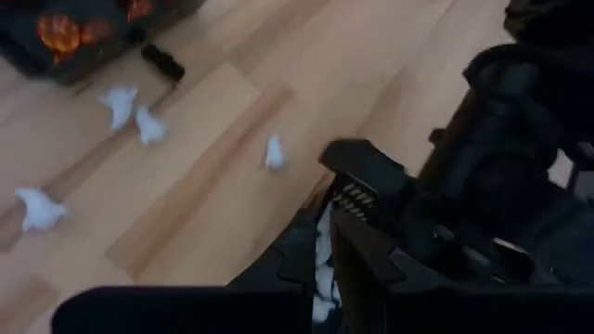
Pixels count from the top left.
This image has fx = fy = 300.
Prompt: Which is safer from a crop that removes the bottom part of the photo, the orange rounded decoration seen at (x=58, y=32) or the white ghost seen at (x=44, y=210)? Return JSON.
Response: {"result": "the orange rounded decoration"}

Prompt: Cropping away the half of the image without the orange rounded decoration, which half would be kept, right or left? Return JSON.
Response: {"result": "left"}

Prompt: Reading the image line by line, starting at the top like a page of text, which of the white ghost or the orange rounded decoration comes later? Return JSON.
Response: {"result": "the white ghost"}

Prompt: Was the camera aimed too far left to have the orange rounded decoration centred? Return JSON.
Response: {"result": "no"}

